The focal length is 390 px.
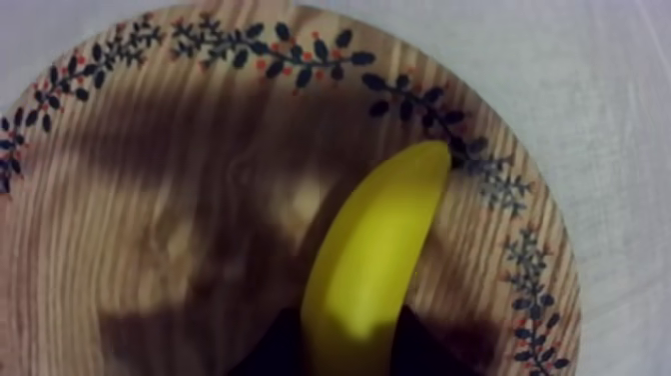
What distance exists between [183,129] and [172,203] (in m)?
0.03

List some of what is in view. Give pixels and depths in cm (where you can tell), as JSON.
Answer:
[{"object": "board", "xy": [180, 200], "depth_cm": 15.8}, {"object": "banana", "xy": [374, 250]}]

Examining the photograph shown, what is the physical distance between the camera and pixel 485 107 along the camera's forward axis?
0.15 m

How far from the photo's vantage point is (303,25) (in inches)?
5.95

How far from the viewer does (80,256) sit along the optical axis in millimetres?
158

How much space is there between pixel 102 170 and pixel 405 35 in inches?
6.07

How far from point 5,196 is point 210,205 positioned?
124mm

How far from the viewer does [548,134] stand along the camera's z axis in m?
0.17

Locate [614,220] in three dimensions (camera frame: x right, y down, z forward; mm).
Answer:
(148, 15, 165)

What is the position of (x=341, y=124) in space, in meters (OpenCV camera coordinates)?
(0.003, -0.027, 0.154)

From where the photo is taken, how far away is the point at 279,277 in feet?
0.52

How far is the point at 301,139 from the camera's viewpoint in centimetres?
15.5

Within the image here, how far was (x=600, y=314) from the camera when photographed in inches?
6.51

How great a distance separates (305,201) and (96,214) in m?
0.10

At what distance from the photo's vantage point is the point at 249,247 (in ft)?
0.52
